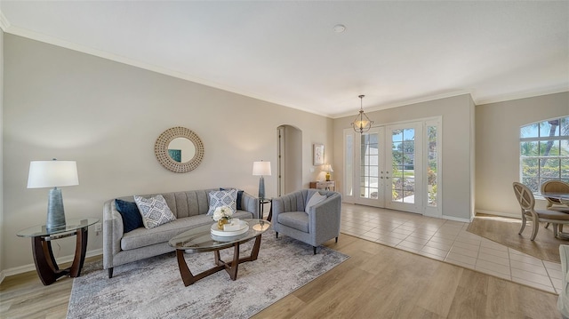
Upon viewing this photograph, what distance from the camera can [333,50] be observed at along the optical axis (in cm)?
288

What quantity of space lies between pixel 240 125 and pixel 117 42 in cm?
229

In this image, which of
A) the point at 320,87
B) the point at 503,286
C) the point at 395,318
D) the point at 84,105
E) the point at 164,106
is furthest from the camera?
the point at 320,87

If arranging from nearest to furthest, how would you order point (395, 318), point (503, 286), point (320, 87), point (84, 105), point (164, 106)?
point (395, 318) < point (503, 286) < point (84, 105) < point (164, 106) < point (320, 87)

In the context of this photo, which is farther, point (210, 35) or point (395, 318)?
point (210, 35)

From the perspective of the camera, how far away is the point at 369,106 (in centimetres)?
581

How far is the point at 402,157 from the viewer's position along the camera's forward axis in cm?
548

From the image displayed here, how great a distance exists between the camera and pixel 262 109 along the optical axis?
194 inches

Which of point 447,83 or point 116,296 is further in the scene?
point 447,83

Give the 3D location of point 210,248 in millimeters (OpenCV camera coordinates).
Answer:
(-746, 893, 2119)

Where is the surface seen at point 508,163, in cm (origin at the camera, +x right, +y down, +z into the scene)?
(524, 8, 493)

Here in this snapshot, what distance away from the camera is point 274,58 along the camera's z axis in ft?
10.2

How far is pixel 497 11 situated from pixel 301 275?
11.4 feet

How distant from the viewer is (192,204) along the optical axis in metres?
3.51

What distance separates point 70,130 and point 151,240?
1838 mm

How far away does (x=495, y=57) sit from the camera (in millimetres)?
3070

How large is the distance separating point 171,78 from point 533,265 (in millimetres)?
5837

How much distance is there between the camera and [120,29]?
8.16 ft

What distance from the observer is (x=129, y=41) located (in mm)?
2723

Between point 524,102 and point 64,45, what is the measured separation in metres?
8.52

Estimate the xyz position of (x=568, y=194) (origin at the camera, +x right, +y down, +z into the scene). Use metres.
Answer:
(4.69, 0.57, 3.48)

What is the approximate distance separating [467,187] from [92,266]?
6.67m

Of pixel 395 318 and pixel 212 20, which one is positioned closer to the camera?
pixel 395 318
